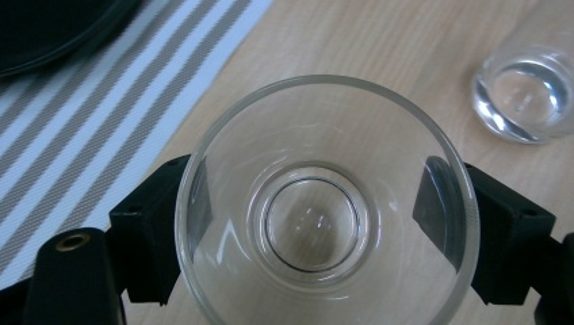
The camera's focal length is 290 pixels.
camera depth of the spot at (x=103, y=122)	7.9 inches
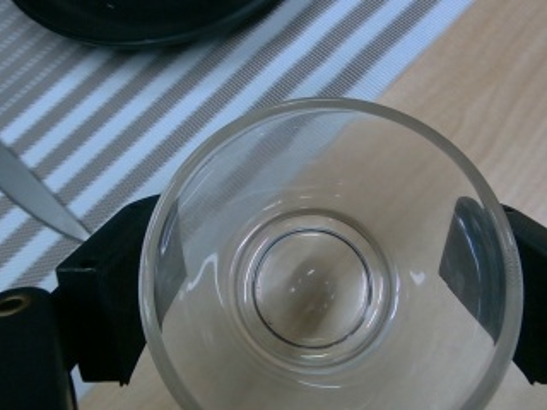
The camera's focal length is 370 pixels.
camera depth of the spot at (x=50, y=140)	8.5 inches
